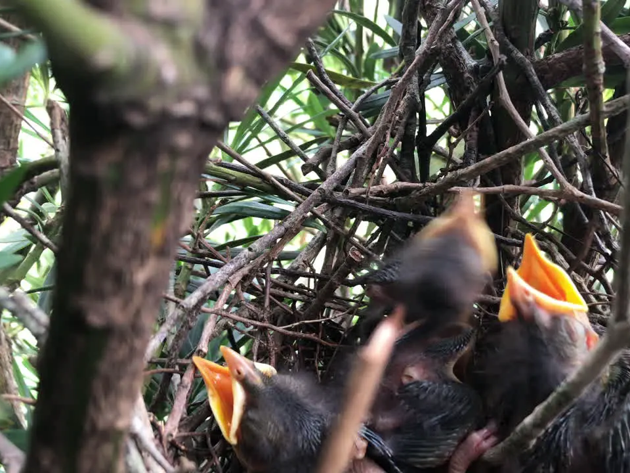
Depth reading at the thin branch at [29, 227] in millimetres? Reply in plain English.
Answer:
Looks like 384 millimeters.
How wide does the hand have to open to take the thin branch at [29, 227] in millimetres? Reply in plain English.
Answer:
It's about 4 millimeters across.
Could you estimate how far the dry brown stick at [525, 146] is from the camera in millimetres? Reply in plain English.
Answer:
Looks like 450 millimeters.
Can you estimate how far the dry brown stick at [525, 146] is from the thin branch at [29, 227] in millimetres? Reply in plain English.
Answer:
Close to 245 millimeters.
